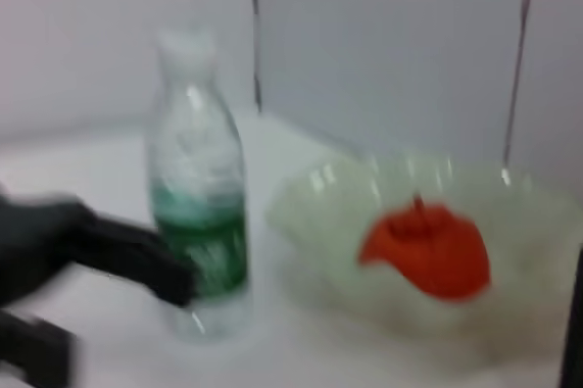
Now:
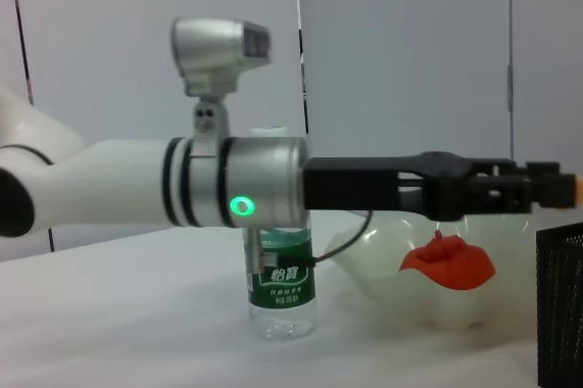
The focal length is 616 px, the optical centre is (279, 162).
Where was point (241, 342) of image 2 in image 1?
[145, 341]
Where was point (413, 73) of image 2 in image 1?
out of view
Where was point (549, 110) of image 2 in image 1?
[578, 38]
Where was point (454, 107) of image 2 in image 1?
[447, 20]
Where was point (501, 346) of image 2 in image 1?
[493, 366]
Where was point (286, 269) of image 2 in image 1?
[210, 251]
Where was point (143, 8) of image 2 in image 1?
out of view
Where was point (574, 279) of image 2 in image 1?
out of view
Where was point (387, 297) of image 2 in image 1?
[346, 290]
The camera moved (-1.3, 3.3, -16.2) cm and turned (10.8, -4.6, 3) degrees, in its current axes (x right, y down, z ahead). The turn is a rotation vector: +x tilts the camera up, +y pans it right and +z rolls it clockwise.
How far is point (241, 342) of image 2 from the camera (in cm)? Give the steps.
In image 1: (145, 341)
Lens distortion: small
Without the rotation = (145, 341) rotated by (-10.8, 4.6, -3) degrees = (201, 478)
Disparity in y = 478 − 342 = 136 px
Pixels from centre = 478 − 162 = 316 px
Depth = (focal length × move down − pixels from centre × move ahead) / disparity = (616 × 3.3 − 316 × (-16.2)) / 136 = (2032.8 − (-5119.2)) / 136 = 7152 / 136 = 52.6 cm
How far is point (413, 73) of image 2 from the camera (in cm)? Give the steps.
In image 1: out of view, so can't triangulate
Depth by eye ≈ 76.1 cm
